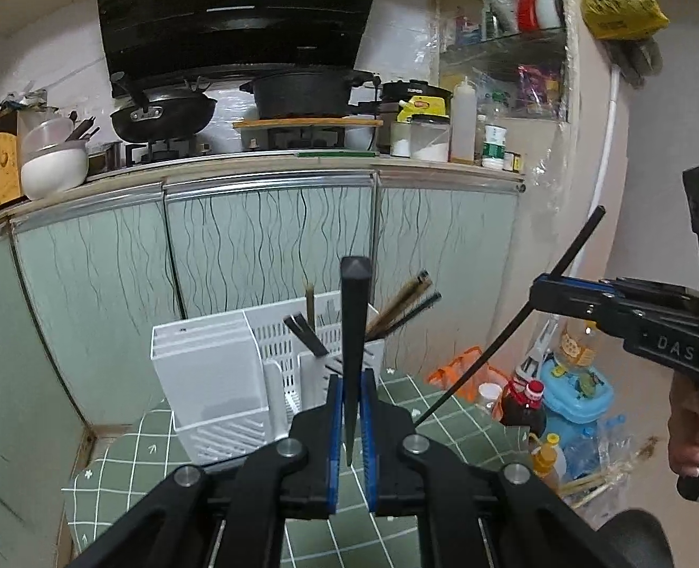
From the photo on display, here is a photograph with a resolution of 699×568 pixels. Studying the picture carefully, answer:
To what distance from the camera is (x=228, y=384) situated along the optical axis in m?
0.294

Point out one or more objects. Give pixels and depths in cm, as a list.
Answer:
- green checked table (348, 542): 26.2 cm
- blue container (576, 396): 70.5 cm
- black chopstick (354, 325): 8.3 cm
- white utensil holder (211, 373): 28.4 cm

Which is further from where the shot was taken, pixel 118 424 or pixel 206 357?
pixel 118 424

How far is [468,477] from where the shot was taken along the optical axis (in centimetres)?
6.2

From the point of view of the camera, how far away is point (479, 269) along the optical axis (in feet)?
2.794

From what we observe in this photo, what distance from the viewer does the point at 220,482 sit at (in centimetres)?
6.6

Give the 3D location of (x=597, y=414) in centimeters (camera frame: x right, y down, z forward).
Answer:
(70.4, 35.1, 66.2)

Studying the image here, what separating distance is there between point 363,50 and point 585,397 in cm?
140.6

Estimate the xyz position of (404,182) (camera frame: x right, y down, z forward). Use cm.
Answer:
(12.1, -22.5, 69.0)

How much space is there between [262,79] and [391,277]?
2.137 feet

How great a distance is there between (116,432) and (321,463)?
42.02 inches

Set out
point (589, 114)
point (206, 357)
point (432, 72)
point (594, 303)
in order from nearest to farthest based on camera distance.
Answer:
point (594, 303)
point (206, 357)
point (589, 114)
point (432, 72)

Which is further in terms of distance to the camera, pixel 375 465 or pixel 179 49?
pixel 179 49

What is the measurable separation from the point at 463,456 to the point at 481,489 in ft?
1.223

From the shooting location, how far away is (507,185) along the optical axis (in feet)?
2.557

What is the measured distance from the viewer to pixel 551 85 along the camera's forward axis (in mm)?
699

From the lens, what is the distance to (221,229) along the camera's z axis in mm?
630

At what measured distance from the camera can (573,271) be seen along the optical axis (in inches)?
28.29
